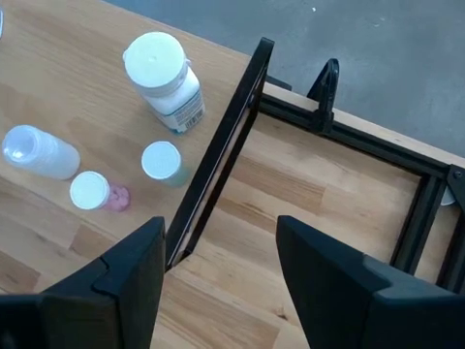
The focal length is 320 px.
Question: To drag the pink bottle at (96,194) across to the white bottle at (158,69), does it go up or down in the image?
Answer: Up

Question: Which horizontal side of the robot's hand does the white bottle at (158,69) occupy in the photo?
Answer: Left

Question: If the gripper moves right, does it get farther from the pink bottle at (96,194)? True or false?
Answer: True

